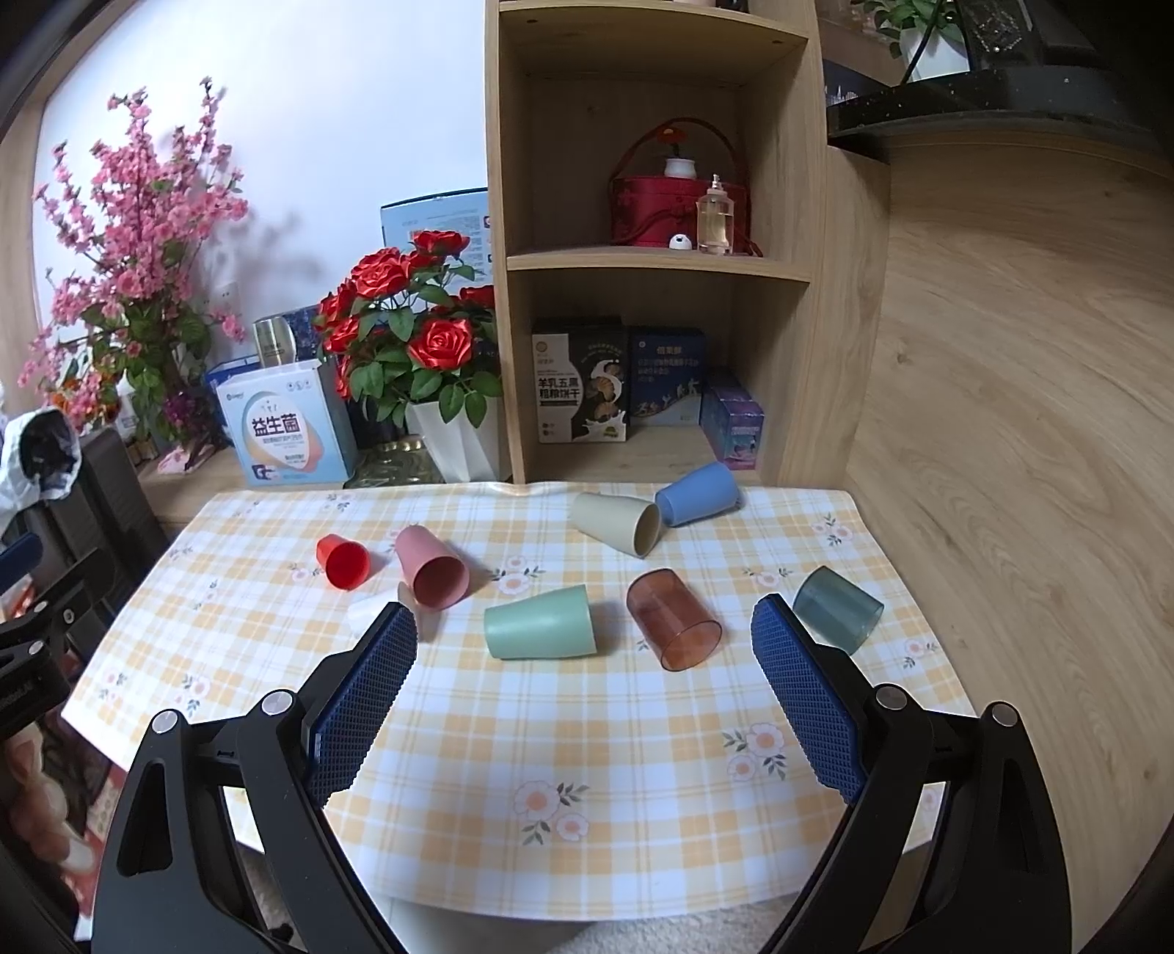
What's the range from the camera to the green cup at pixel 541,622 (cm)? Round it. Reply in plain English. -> The distance from the camera to the green cup at pixel 541,622 is 41 cm.
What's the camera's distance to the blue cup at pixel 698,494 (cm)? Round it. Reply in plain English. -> The estimated depth of the blue cup at pixel 698,494 from the camera is 60 cm.
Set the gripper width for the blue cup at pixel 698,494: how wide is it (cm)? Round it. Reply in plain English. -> The blue cup at pixel 698,494 has a width of 7 cm.
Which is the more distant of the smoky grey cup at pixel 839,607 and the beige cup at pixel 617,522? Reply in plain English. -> Checking the smoky grey cup at pixel 839,607 against the beige cup at pixel 617,522, the farther from the camera turns out to be the beige cup.
